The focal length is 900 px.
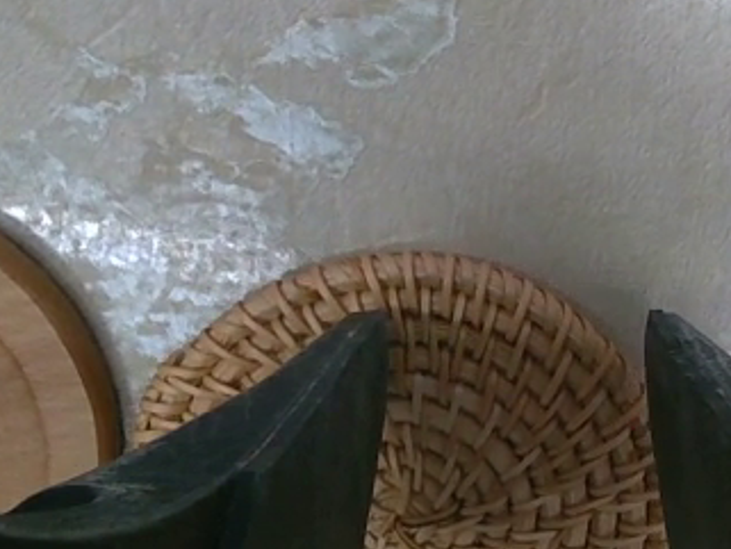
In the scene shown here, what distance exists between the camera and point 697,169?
0.144 metres

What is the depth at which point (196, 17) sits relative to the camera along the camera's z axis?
15.3 centimetres

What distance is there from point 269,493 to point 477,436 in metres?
0.076

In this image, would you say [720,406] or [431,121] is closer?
[720,406]

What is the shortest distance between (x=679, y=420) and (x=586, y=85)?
5.9 cm

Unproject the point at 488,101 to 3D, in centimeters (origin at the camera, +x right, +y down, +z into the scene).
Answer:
(2.1, -2.9, 14.8)

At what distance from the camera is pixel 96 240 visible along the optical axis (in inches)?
6.56

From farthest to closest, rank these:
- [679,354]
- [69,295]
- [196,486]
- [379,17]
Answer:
[69,295] > [379,17] > [679,354] > [196,486]

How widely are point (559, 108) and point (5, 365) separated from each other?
106 millimetres

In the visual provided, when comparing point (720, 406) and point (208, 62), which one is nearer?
point (720, 406)

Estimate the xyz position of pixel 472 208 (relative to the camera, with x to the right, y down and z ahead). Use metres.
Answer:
(0.018, -0.011, 0.153)

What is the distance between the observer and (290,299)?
15.9 cm

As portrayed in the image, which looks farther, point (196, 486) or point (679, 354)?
point (679, 354)

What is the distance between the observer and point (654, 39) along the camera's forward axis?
0.140 meters

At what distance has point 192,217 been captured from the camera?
0.533 feet

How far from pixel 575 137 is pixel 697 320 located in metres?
0.039

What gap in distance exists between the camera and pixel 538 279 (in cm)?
15.4

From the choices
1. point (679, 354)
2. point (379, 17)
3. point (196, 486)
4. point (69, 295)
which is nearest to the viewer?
point (196, 486)

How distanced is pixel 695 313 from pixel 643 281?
0.011 meters

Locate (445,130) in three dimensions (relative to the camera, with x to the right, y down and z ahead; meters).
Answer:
(0.014, -0.024, 0.150)

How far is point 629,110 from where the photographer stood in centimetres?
14.4

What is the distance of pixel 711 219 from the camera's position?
0.479 ft
